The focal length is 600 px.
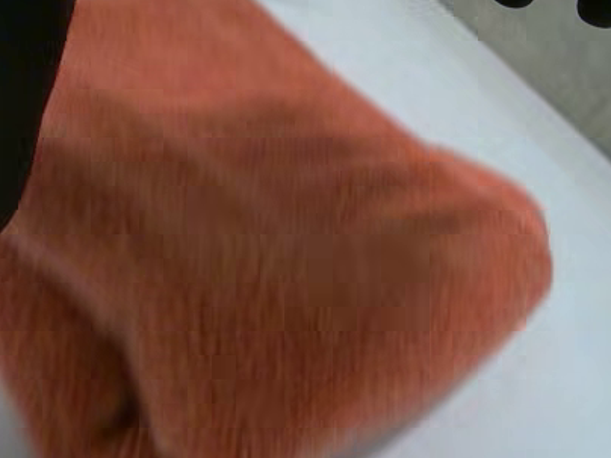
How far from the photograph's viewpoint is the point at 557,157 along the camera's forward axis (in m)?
0.483

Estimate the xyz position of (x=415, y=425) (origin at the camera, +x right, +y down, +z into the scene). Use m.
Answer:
(0.033, 0.059, 0.182)

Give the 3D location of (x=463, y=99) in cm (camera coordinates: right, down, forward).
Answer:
(12.3, -10.1, 45.5)

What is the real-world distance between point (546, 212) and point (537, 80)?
0.341 meters

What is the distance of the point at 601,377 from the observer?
26.0 cm

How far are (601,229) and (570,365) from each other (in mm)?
191

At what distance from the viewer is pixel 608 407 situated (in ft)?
0.807

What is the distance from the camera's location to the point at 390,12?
53.1 cm

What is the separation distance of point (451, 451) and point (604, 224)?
0.988ft

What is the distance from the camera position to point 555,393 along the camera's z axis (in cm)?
23.3

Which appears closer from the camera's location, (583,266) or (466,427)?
(466,427)

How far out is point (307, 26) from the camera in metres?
0.382

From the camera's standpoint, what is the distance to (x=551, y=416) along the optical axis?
0.220 meters

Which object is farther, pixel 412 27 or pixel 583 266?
pixel 412 27

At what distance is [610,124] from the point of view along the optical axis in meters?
0.605

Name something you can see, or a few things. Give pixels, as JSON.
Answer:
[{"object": "towel", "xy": [259, 318]}]

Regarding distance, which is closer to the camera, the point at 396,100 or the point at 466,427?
the point at 466,427

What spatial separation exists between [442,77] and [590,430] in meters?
0.310
